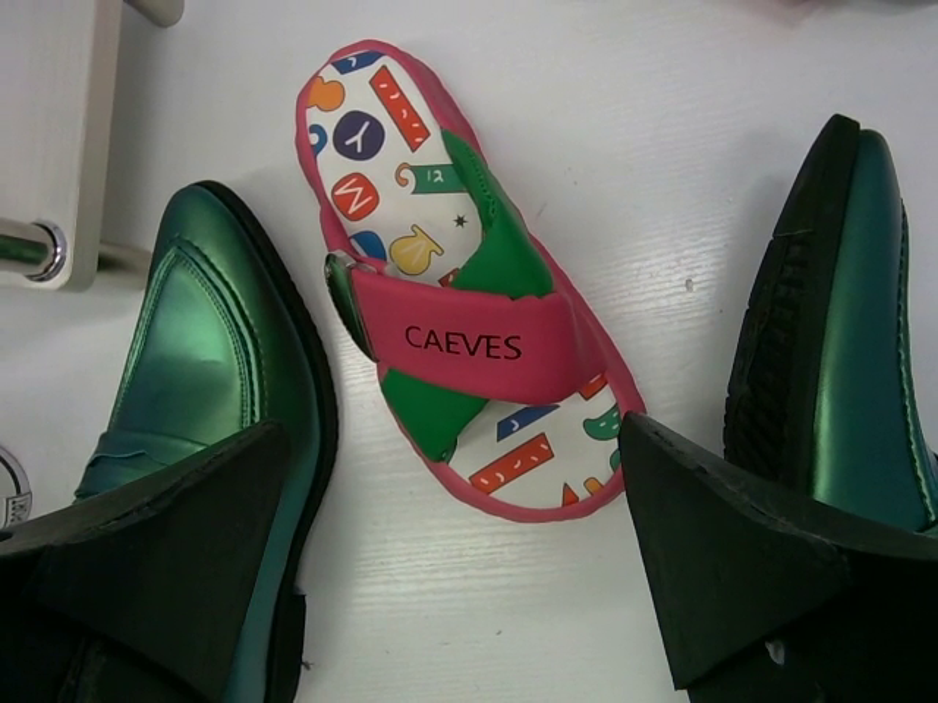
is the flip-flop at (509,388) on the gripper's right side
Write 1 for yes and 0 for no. 1
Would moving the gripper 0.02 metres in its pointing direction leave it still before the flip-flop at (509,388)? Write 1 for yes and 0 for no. 1
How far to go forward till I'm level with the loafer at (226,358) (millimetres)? Approximately 98 millimetres
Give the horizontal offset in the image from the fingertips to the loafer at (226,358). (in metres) Left 0.113 metres
